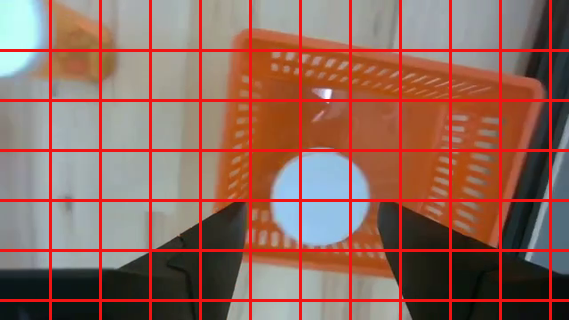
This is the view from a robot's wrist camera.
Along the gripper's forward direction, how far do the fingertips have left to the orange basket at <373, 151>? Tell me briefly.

It's 9.1 cm.

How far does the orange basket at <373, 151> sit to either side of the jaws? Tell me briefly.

4.9 cm right or so.

